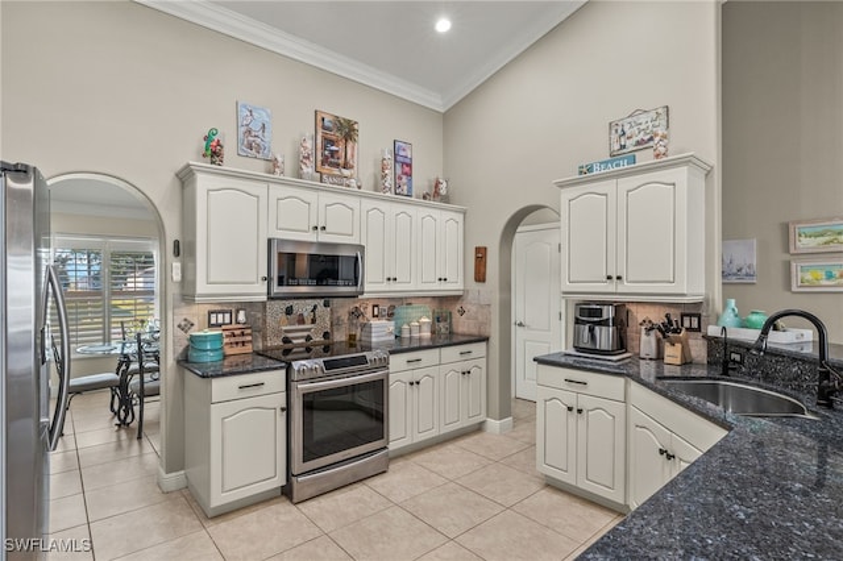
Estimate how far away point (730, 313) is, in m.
2.69
